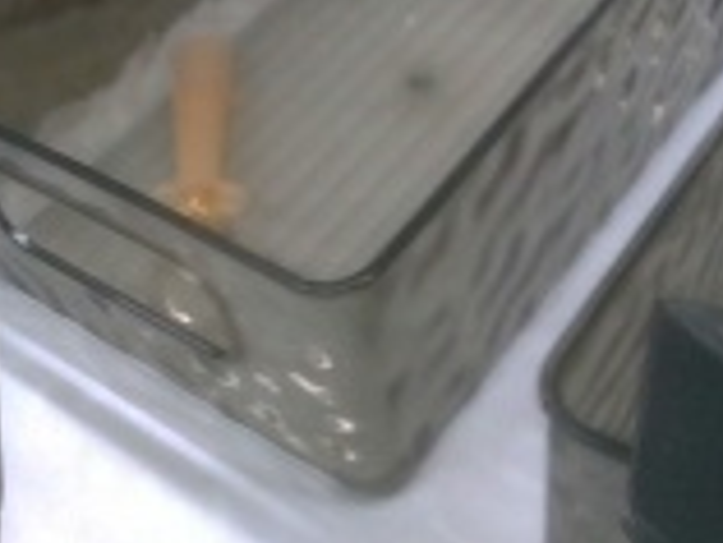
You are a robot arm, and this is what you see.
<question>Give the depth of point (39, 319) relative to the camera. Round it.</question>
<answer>28 cm</answer>
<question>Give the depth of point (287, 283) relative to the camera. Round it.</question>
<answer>18 cm</answer>
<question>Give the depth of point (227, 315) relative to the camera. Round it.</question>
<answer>20 cm</answer>
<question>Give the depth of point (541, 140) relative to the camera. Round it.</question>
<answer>22 cm</answer>
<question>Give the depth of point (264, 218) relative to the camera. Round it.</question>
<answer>29 cm</answer>
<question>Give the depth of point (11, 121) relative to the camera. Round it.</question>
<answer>29 cm</answer>
